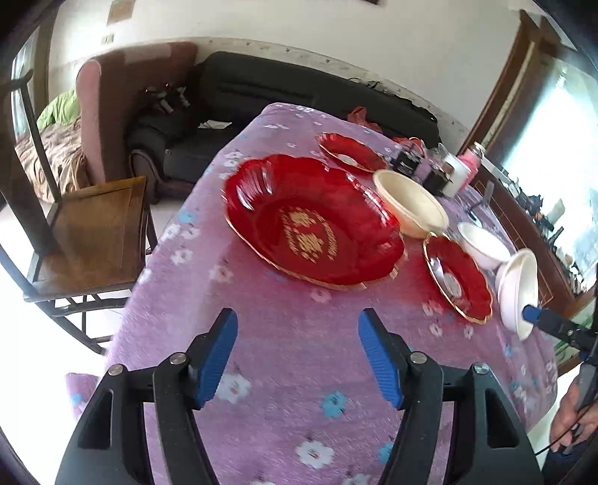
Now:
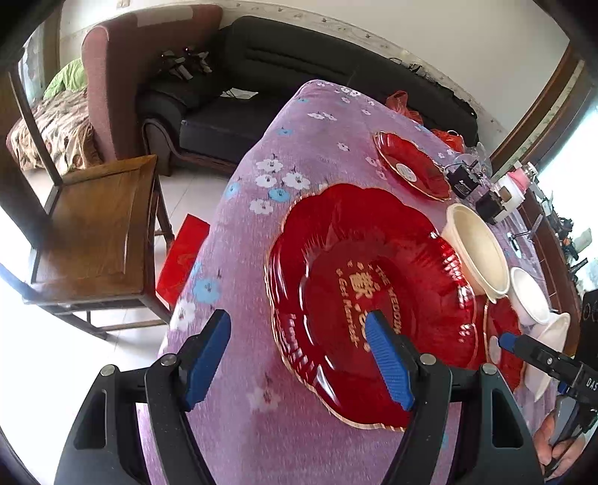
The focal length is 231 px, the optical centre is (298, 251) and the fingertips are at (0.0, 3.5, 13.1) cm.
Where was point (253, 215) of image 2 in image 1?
[221, 180]
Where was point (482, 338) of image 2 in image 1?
[426, 265]
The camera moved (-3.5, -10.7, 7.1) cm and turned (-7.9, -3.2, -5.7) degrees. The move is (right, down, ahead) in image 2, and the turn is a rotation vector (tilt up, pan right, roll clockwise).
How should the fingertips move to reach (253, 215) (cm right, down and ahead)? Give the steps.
In image 1: (221, 180)
Lens distortion: too large to triangulate
Depth by eye ≈ 19.5 cm
Right of the camera = (x − centre x) × depth / focal length = (253 − 298) × 19.5 / 231 = -3.8 cm
Down from the camera = (y − centre y) × depth / focal length = (215 − 251) × 19.5 / 231 = -3.0 cm
From the fingertips = (right, down, depth) − fingertips = (-3.8, -3.0, 19.5) − (0.0, 3.5, 13.1) = (-3.8, -6.5, 6.4) cm
If I closed now, would that point be between the fingertips? no
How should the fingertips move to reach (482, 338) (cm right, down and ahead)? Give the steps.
In image 1: (426, 265)
Lens distortion: too large to triangulate
Depth by eye ≈ 19.7 cm
Right of the camera ≈ 22.3 cm
Down from the camera ≈ 10.6 cm
From the fingertips = (right, down, depth) − fingertips = (22.3, 10.6, 19.7) − (0.0, 3.5, 13.1) = (22.3, 7.1, 6.6) cm
If I closed now, would that point be between the fingertips? no
